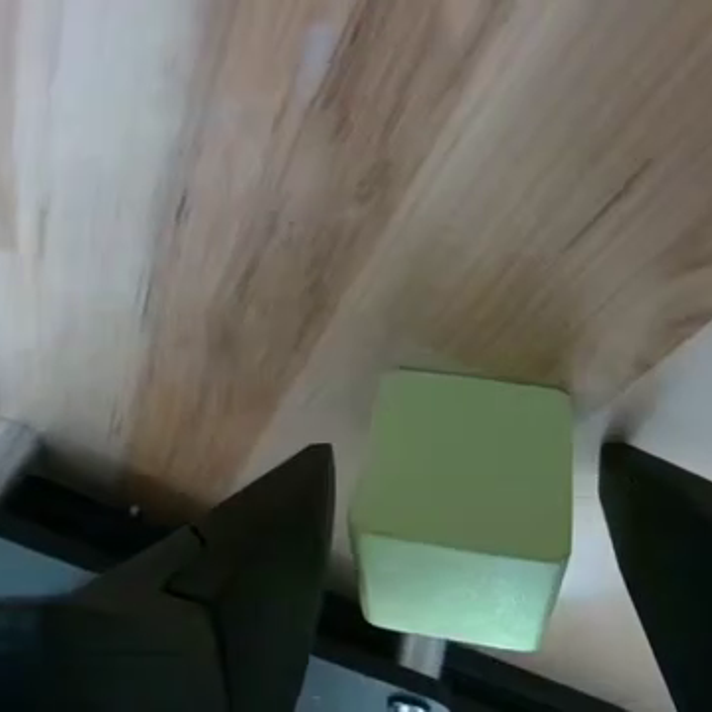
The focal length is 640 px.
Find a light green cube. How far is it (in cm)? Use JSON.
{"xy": [467, 503], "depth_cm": 8.7}
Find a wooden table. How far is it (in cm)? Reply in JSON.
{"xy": [266, 198], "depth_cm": 8.6}
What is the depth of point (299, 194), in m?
0.09
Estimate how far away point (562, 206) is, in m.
0.08
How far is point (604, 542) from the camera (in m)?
0.13
